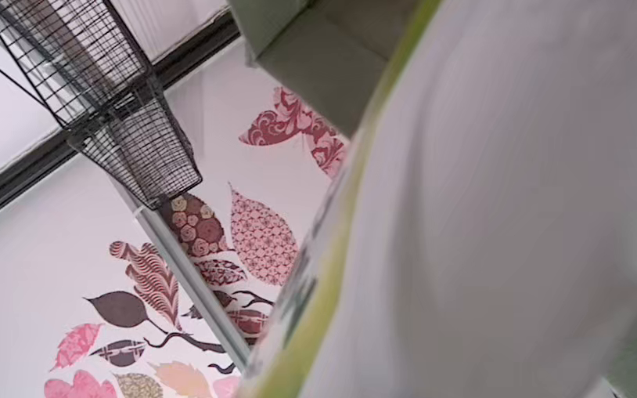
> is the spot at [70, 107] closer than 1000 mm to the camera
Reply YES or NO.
YES.
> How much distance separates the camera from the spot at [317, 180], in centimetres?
About 83.2 cm from the camera.
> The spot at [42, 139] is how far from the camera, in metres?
Around 0.754 m.
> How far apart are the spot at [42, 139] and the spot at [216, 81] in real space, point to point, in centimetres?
They're about 26.9 cm apart.
